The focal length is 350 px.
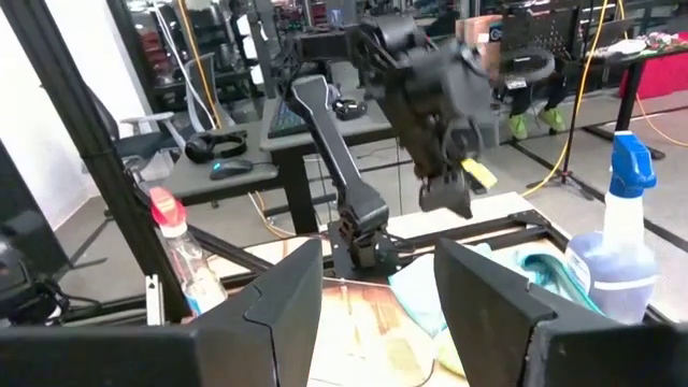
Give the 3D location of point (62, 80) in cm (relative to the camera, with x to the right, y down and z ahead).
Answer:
(-37.5, -14.7, 44.8)

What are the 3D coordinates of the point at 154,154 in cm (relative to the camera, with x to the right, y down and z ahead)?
(-163.3, -32.2, 287.2)

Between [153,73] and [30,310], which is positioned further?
[153,73]

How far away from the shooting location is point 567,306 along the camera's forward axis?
64 mm

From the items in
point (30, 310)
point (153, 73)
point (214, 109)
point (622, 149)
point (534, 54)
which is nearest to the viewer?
point (622, 149)

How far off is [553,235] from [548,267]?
17.6 centimetres

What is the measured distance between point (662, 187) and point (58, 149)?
448.2 centimetres

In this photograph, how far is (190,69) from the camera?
2.62 metres

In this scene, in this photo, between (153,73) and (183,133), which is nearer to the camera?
(183,133)

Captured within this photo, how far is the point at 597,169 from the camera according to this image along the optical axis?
2500 millimetres

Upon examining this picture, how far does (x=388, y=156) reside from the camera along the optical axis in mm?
3306

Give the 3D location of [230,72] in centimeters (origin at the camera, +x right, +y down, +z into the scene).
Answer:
(-115.7, -115.7, 333.1)

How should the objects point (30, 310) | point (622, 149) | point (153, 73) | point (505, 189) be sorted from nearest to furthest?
point (622, 149)
point (30, 310)
point (505, 189)
point (153, 73)

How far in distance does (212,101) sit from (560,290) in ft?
8.87

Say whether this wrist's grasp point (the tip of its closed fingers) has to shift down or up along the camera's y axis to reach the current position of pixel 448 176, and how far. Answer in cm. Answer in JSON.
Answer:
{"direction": "up", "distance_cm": 3.7}

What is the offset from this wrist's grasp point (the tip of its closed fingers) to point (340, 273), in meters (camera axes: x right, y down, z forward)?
(-0.031, 0.135, 0.556)

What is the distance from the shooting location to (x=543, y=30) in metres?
1.97

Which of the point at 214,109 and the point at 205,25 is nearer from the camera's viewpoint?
the point at 214,109

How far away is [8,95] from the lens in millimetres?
2402

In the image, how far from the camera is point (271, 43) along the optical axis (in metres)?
2.14

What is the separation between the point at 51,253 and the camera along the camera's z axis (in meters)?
2.28

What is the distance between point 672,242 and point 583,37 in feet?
4.08

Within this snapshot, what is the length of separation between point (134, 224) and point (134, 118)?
113.59 inches

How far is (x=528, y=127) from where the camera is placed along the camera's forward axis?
3.09 m

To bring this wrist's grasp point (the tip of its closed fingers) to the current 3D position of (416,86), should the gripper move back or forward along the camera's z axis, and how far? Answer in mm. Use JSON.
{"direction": "forward", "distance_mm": 259}

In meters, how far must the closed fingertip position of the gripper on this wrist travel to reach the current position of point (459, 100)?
0.28

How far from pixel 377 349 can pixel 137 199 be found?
437 millimetres
